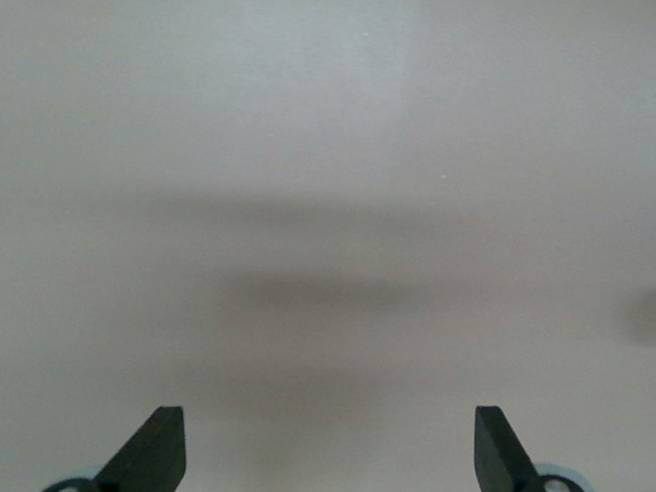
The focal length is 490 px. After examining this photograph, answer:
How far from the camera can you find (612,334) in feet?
2.00

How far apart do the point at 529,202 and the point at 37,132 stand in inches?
21.32

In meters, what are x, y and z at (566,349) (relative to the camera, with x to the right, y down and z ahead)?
(0.306, 0.133, 0.613)

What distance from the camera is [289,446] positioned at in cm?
64.0

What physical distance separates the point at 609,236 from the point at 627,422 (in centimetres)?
27.3

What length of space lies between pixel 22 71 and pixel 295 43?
0.901 feet

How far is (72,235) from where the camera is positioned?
555mm

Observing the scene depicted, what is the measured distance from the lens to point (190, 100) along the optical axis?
51.8 cm

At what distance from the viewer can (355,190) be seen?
549mm

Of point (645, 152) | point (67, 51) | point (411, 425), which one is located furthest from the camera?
point (411, 425)

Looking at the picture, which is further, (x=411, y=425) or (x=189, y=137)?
(x=411, y=425)

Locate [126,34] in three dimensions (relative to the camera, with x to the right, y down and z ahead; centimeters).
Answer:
(-20.2, -21.2, 49.9)

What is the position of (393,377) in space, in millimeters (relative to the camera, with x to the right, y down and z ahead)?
(83, 164, 616)

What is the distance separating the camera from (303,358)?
0.60 m

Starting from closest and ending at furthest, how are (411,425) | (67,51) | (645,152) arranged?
(67,51) < (645,152) < (411,425)

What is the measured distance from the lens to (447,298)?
0.59 metres

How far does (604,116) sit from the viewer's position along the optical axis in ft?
1.74

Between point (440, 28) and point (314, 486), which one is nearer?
point (440, 28)

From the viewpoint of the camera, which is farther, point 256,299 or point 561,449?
point 561,449

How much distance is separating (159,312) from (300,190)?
0.712 feet

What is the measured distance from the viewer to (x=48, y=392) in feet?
1.99

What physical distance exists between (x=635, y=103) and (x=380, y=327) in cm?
39.3

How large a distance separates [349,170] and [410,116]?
0.09m
